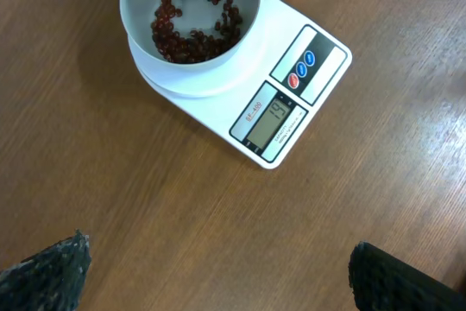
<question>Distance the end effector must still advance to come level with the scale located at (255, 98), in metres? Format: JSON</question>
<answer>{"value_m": 0.214}</answer>
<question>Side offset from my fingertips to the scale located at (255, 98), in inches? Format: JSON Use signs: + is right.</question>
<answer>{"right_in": 1.3}</answer>
